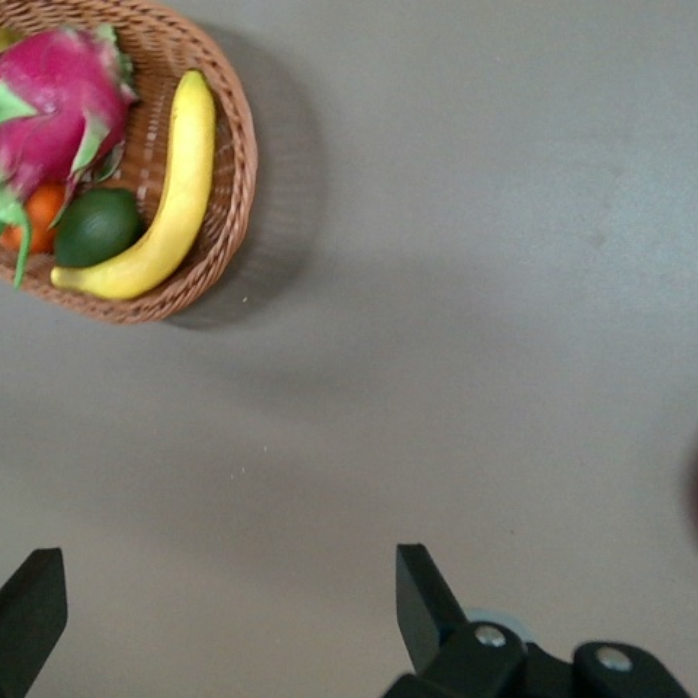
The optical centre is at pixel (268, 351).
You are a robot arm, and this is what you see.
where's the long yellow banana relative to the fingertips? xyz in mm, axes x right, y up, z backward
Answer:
[-92, 124, -280]
